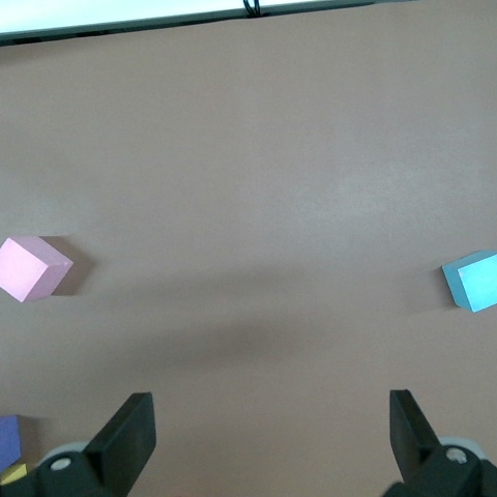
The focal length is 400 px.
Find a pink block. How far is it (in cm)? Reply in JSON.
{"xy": [26, 268], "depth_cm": 50.2}
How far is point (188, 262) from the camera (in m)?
0.56
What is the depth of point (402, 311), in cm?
55.5
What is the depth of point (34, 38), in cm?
55.3
